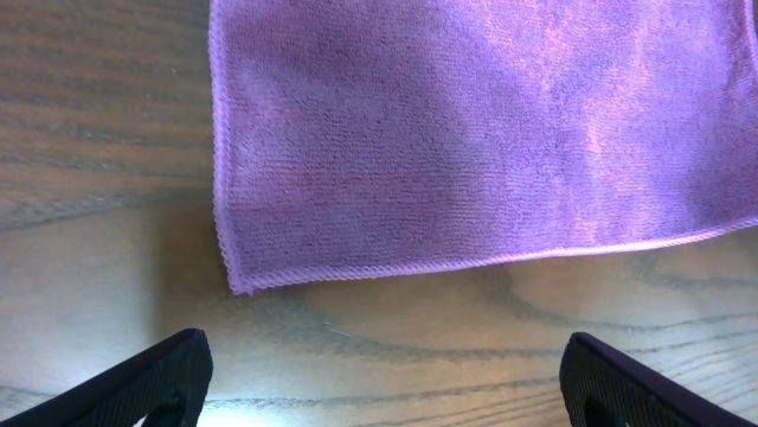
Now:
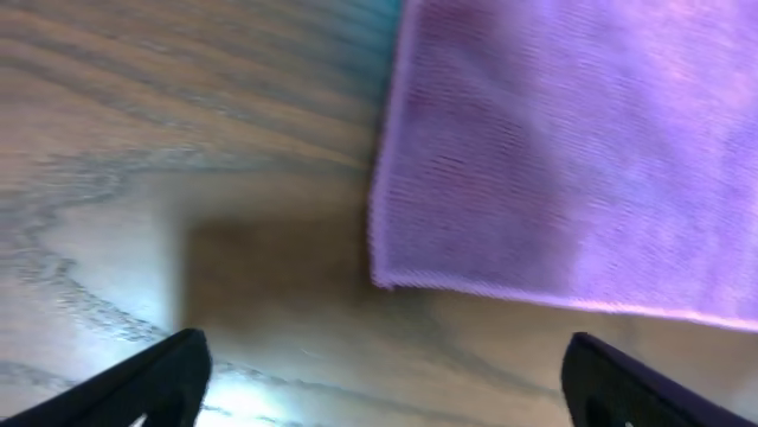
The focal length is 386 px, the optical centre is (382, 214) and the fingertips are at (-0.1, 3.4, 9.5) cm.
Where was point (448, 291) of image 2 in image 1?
[314, 282]
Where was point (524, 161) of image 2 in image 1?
[358, 148]
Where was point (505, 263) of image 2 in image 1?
[367, 245]
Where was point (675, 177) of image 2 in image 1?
[511, 131]
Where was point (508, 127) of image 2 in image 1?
[336, 120]
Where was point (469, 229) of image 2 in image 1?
[323, 221]
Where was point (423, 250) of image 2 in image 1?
[281, 251]
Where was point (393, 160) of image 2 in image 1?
[227, 174]
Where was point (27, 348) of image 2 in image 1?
out of view
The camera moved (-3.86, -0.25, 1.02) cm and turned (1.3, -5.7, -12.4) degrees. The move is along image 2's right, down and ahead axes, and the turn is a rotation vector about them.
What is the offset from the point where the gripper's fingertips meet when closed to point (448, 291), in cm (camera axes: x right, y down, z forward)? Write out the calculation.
Match in image 1: (314, 282)
Lens distortion: small
With the camera's turn undone = (314, 282) rotated by (-1.3, 5.7, 12.4) degrees = (339, 278)
Parallax in x = 339 − 448 = -109 px
Pixels from centre = 339 − 382 = -43 px
Depth = (focal length × move right − pixels from centre × move ahead) / parallax = (386 × (-3.86) − (-43) × 1.02) / (-109) = (-1489.96 − (-43.86)) / (-109) = -1446.1 / (-109) = 13.3 cm
Right of the camera = (x − centre x) × depth / focal length = (448 − 382) × 13.3 / 386 = 2.3 cm
Down from the camera = (y − centre y) × depth / focal length = (291 − 214) × 13.3 / 386 = 2.7 cm
From the fingertips = (right, down, depth) − fingertips = (2.3, 2.7, 13.3) − (-0.1, 3.4, 9.5) = (2.4, -0.7, 3.8) cm
Is that point where the fingertips would close? no
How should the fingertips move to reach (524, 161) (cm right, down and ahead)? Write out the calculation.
Match in image 1: (358, 148)
Lens distortion: small
With the camera's turn undone = (358, 148) rotated by (-1.3, 5.7, 12.4) degrees = (410, 157)
Parallax in x = 410 − 524 = -114 px
Pixels from centre = 410 − 382 = 28 px
Depth = (focal length × move right − pixels from centre × move ahead) / parallax = (386 × (-3.86) − 28 × 1.02) / (-114) = (-1489.96 − 28.56) / (-114) = -1518.52 / (-114) = 13.3 cm
Right of the camera = (x − centre x) × depth / focal length = (524 − 382) × 13.3 / 386 = 4.9 cm
Down from the camera = (y − centre y) × depth / focal length = (161 − 214) × 13.3 / 386 = -1.8 cm
From the fingertips = (right, down, depth) − fingertips = (4.9, -1.8, 13.3) − (-0.1, 3.4, 9.5) = (5.0, -5.2, 3.8) cm
Is that point where the fingertips would close? no
